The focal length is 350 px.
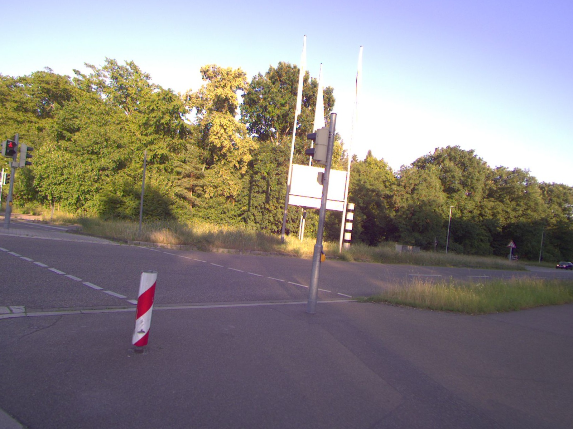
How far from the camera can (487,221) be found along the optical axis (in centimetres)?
7188

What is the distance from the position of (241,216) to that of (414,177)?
31.9 metres

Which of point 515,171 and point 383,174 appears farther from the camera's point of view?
point 515,171

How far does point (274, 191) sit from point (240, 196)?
3954mm

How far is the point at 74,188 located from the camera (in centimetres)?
3213

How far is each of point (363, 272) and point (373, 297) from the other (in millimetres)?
6083

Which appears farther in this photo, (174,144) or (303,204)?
(174,144)

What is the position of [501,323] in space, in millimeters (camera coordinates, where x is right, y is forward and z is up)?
(4457, 7444, -2195)

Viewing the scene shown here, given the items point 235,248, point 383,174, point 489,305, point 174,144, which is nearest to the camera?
point 489,305

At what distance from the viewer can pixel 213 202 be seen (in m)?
38.4

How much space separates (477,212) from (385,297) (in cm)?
7483

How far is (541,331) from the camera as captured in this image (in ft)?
23.3

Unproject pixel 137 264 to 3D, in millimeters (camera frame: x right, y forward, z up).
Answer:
(-3917, 9124, -1270)

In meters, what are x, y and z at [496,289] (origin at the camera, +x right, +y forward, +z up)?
(6.12, 10.49, -2.13)

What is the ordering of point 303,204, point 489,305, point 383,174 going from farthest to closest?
1. point 383,174
2. point 303,204
3. point 489,305

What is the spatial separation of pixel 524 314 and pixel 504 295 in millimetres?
665

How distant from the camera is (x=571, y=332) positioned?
731 cm

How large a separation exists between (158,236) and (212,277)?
5.89m

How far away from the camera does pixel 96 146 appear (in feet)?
113

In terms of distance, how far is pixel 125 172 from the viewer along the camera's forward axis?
125 feet

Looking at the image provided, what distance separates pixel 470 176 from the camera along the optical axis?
69355mm

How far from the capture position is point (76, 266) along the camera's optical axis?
25.4ft

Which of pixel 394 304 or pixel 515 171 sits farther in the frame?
pixel 515 171
